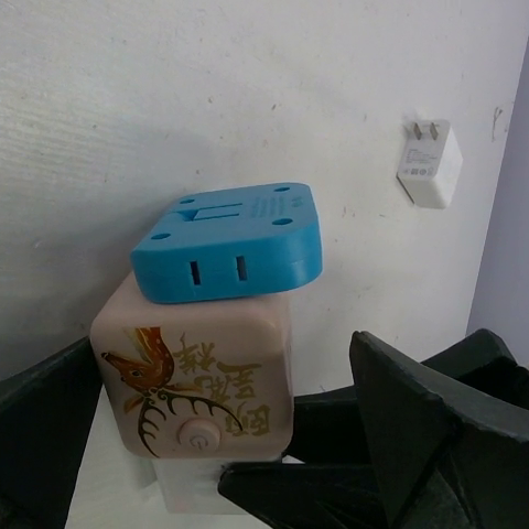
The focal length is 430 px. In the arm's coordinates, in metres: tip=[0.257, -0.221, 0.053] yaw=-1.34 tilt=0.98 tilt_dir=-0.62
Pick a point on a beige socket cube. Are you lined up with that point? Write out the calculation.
Beige socket cube: pixel (195, 374)
Spot straight below the gripper: (147, 307)
Error right in the image ≈ -0.026 m (measured in the arm's xy plane; from this camera angle, the point appears right of the landing spot)
Error up in the image ≈ 0.002 m
Image right, in the arm's axes = (cos(yaw), sin(yaw)) = (cos(-1.34), sin(-1.34)) = (0.229, -0.973)
Image up, in the arm's axes = (-sin(yaw), cos(yaw)) = (0.973, 0.229)
Move = error right * image right + error up * image up = -0.026 * (0.229, -0.973) + 0.002 * (0.973, 0.229) = (-0.004, 0.026) m
New position = tip + move = (0.257, -0.221) + (-0.004, 0.026) = (0.253, -0.195) m
Distance to move = sqrt((-0.004)^2 + 0.026^2) = 0.026 m
Lined up (within 0.02 m)? 0.026 >= 0.02, so no
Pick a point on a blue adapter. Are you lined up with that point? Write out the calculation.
Blue adapter: pixel (244, 241)
Spot straight below the gripper: (147, 307)
Error right in the image ≈ -0.017 m (measured in the arm's xy plane; from this camera angle, the point appears right of the landing spot)
Error up in the image ≈ 0.040 m
Image right, in the arm's axes = (cos(yaw), sin(yaw)) = (cos(-1.34), sin(-1.34)) = (0.229, -0.973)
Image up, in the arm's axes = (-sin(yaw), cos(yaw)) = (0.973, 0.229)
Move = error right * image right + error up * image up = -0.017 * (0.229, -0.973) + 0.040 * (0.973, 0.229) = (0.035, 0.026) m
New position = tip + move = (0.257, -0.221) + (0.035, 0.026) = (0.292, -0.195) m
Distance to move = sqrt(0.035^2 + 0.026^2) = 0.044 m
Lined up (within 0.02 m)? 0.044 >= 0.02, so no
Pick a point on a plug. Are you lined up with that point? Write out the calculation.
Plug: pixel (430, 164)
Spot straight below the gripper: (147, 307)
Error right in the image ≈ 0.252 m
Error up in the image ≈ 0.056 m
Image right, in the arm's axes = (cos(yaw), sin(yaw)) = (cos(-1.34), sin(-1.34)) = (0.229, -0.973)
Image up, in the arm's axes = (-sin(yaw), cos(yaw)) = (0.973, 0.229)
Move = error right * image right + error up * image up = 0.252 * (0.229, -0.973) + 0.056 * (0.973, 0.229) = (0.112, -0.232) m
New position = tip + move = (0.257, -0.221) + (0.112, -0.232) = (0.369, -0.453) m
Distance to move = sqrt(0.112^2 + (-0.232)^2) = 0.258 m
Lined up (within 0.02 m)? 0.258 >= 0.02, so no
